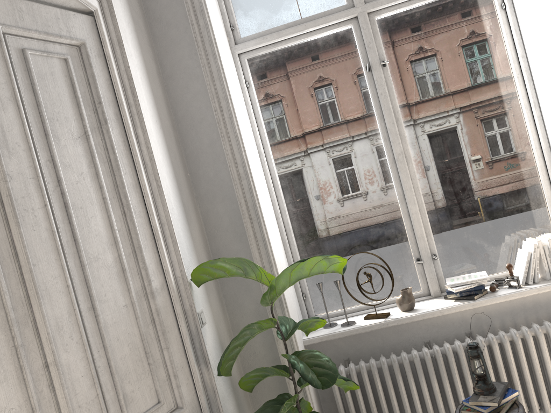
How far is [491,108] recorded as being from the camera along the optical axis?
3046 mm

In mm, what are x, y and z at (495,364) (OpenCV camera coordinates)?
(1276, 893, 2770)

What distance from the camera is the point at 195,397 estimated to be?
2.09 m

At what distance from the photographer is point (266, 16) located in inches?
126

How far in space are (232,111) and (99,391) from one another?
1.64m

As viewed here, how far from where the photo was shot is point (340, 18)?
3.09 m

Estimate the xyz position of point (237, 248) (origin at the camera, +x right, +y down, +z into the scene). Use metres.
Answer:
(-0.22, 0.22, 2.79)

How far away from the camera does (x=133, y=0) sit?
8.64 ft

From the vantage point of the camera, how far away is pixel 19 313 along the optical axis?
61.4 inches

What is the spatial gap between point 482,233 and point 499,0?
147cm

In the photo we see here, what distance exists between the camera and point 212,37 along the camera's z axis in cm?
274

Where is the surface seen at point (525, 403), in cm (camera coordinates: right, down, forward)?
(151, 117, 288)

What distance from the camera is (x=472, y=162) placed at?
3.08 metres

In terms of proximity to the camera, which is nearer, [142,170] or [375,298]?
[142,170]

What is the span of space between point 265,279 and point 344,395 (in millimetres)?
1202

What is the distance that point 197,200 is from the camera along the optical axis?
110 inches

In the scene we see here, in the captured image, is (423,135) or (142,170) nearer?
(142,170)

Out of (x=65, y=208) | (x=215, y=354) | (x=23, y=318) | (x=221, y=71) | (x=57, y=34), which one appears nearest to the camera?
(x=23, y=318)

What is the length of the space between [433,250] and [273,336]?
3.93 feet

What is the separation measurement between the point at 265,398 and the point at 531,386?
4.98 feet

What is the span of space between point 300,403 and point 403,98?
198 cm

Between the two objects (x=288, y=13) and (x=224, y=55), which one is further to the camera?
(x=288, y=13)

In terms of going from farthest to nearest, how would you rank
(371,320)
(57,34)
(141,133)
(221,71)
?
(371,320), (221,71), (141,133), (57,34)
